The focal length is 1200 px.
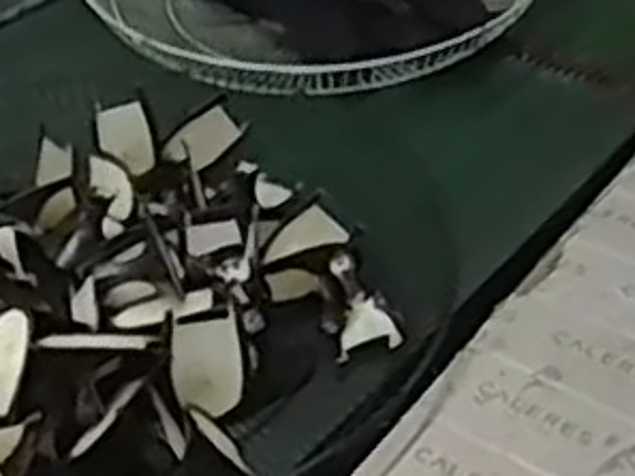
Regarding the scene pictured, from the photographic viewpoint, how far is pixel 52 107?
92.9cm

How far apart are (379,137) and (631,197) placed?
22.3cm

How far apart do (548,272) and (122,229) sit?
0.964ft

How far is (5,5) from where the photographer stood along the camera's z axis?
108.1 centimetres

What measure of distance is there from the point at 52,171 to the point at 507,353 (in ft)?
1.213

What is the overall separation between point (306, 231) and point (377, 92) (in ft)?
0.722

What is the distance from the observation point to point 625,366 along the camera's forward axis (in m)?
0.683

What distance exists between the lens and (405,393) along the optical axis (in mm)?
666

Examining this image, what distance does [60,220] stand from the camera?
32.30 inches

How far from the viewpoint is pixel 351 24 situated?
1.012m

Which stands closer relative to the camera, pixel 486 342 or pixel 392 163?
pixel 486 342

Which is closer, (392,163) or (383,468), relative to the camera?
(383,468)

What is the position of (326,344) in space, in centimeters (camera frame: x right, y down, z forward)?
(0.5, 6.6, 75.2)

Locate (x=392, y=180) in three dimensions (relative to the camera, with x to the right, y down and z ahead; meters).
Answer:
(0.059, -0.046, 0.935)

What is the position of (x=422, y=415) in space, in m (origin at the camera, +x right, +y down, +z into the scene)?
(0.058, 0.097, 0.671)

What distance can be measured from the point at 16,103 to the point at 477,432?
19.29 inches

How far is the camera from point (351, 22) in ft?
3.320

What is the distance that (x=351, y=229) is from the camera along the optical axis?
791 mm

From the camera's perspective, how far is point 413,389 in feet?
2.198

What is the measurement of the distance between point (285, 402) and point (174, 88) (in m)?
0.319
